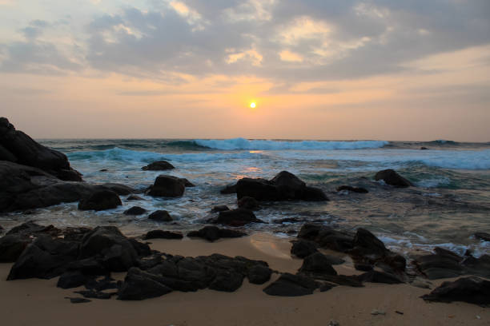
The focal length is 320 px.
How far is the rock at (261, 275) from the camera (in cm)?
340.0
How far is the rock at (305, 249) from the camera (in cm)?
428.1
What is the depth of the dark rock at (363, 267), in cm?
383.2
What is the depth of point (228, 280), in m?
3.205
